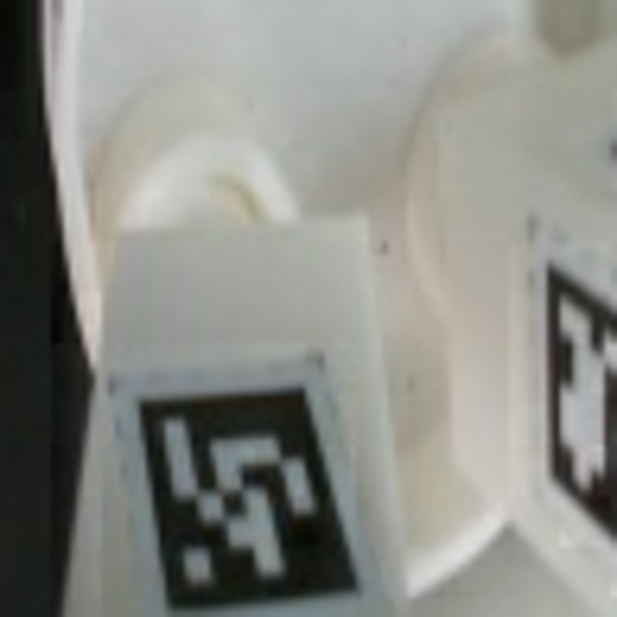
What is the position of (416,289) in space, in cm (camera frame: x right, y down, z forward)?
(2.0, -0.2, 19.1)

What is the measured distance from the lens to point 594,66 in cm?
16.4

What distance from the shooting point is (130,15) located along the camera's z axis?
0.164 meters

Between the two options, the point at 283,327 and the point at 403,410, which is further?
the point at 403,410

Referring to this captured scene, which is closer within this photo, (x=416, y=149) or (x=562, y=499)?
(x=562, y=499)

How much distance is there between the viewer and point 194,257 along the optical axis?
0.131 metres

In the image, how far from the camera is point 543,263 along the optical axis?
149 millimetres

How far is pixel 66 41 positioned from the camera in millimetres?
142

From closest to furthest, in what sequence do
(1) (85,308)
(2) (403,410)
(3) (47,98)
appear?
(1) (85,308)
(3) (47,98)
(2) (403,410)

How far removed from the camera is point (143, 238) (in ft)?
0.433

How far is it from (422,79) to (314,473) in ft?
0.269

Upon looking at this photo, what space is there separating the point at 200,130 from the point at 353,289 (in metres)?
0.036

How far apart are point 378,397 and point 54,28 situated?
63mm

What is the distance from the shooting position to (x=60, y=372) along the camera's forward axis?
0.181 metres

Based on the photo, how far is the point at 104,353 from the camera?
11.8cm

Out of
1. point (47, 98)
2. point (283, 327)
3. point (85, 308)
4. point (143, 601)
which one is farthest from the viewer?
point (47, 98)

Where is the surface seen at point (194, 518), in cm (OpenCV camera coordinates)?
(-1.2, 1.2, 10.5)

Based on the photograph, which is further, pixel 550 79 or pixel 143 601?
pixel 550 79

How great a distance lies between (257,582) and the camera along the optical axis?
0.102 m

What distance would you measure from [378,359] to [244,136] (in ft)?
0.143

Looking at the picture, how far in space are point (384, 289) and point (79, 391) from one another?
0.189 feet

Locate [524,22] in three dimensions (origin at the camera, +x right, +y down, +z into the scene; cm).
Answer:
(3.9, -2.9, 18.7)

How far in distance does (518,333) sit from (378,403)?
0.044 metres
